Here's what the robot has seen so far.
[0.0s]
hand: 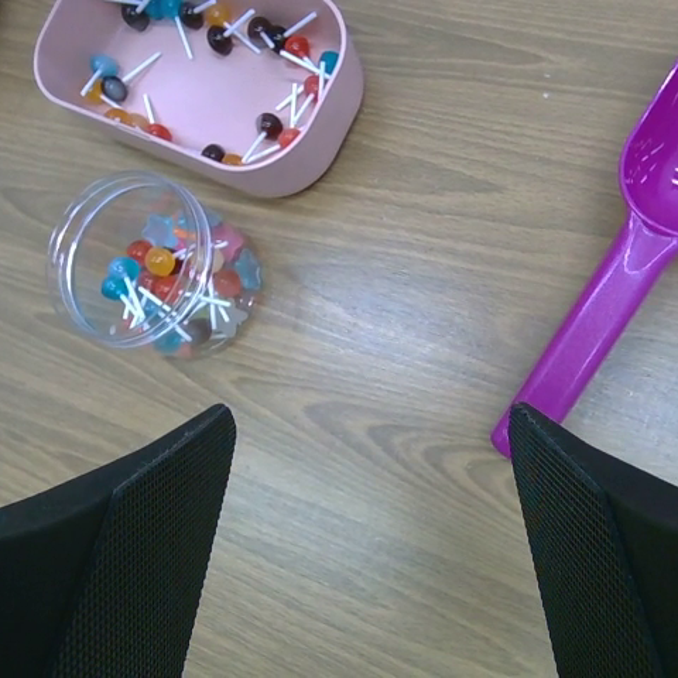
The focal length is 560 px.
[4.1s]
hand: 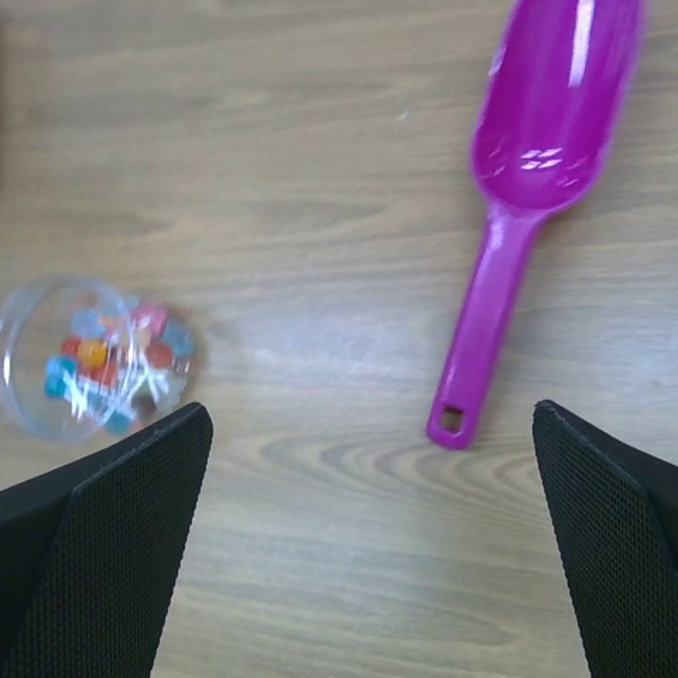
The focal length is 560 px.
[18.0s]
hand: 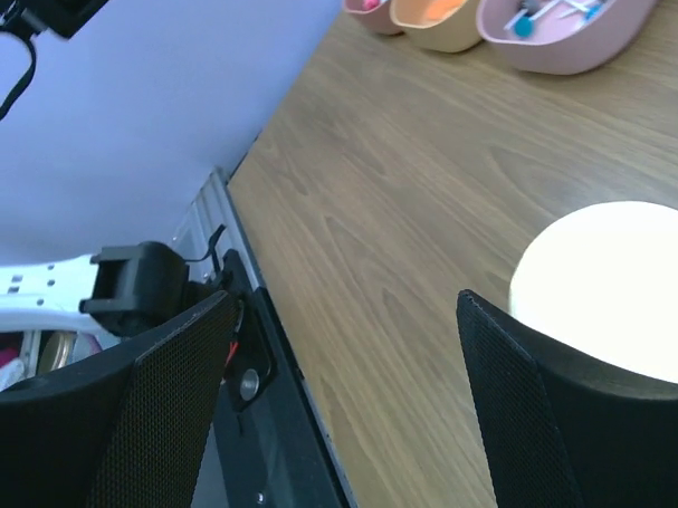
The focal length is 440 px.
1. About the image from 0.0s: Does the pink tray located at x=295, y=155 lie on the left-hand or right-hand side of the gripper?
To bring the tool in line with the pink tray located at x=295, y=155, nudge it left.
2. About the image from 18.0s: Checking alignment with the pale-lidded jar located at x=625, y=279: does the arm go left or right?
To center on the pale-lidded jar located at x=625, y=279, the arm must translate right.
